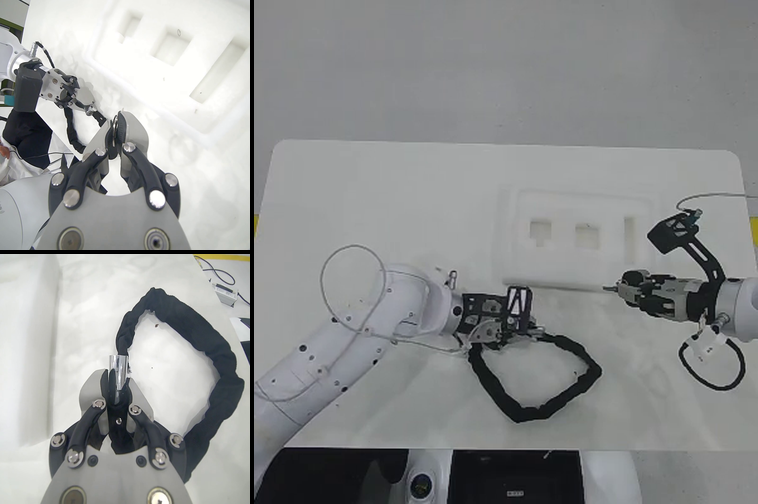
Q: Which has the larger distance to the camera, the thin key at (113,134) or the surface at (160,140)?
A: Between the thin key at (113,134) and the surface at (160,140), the object deeper in the scene is the surface at (160,140).
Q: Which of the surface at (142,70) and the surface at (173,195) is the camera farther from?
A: Measured from the camera, the farther of the surface at (142,70) and the surface at (173,195) is the surface at (142,70).
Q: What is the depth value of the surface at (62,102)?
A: The range from the camera to the surface at (62,102) is 26.7 centimeters.
